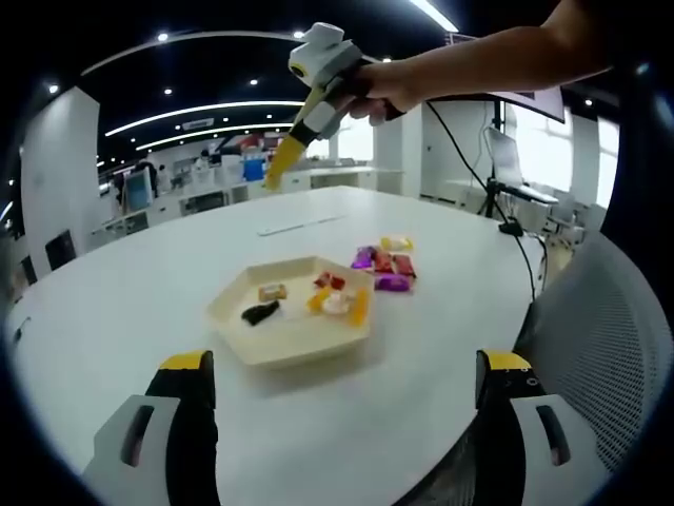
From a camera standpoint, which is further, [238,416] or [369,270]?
[369,270]

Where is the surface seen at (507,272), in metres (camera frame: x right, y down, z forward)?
(0.327, 0.032, 0.358)

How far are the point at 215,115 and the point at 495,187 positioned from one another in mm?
6406

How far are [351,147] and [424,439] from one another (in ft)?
19.353

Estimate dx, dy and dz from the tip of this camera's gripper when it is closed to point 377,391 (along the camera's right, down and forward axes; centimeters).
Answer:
(3.3, 7.2, 5.0)

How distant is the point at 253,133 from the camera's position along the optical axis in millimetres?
5473

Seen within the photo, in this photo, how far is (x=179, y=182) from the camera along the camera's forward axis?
4.041 metres

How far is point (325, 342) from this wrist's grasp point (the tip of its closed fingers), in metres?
0.112

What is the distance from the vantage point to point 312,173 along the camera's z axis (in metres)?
2.904

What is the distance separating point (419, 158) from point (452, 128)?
1228 mm

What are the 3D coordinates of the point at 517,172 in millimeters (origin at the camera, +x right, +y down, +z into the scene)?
(891, -433, 821)

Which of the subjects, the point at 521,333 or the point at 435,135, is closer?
the point at 521,333

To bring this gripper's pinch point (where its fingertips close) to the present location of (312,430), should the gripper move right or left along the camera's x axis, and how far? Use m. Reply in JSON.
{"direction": "left", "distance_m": 0.023}

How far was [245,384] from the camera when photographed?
175 mm

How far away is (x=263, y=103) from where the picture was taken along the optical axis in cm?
415.8

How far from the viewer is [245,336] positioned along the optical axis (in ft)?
0.748

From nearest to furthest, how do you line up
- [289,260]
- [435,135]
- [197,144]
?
[289,260] < [435,135] < [197,144]

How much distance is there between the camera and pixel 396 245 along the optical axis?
17.95 inches

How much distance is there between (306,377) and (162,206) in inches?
93.96

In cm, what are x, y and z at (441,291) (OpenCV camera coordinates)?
(15.1, 5.4, 31.8)

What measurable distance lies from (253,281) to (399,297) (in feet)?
0.726

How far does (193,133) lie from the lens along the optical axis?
175.33 inches

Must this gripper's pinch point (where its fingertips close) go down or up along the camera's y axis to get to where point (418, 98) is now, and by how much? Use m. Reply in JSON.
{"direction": "up", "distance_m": 0.243}

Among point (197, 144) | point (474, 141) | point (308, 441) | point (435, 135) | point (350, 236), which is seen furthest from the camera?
point (197, 144)

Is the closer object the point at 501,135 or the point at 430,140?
the point at 501,135

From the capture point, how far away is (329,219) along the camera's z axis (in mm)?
676

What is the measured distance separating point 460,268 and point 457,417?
299 mm
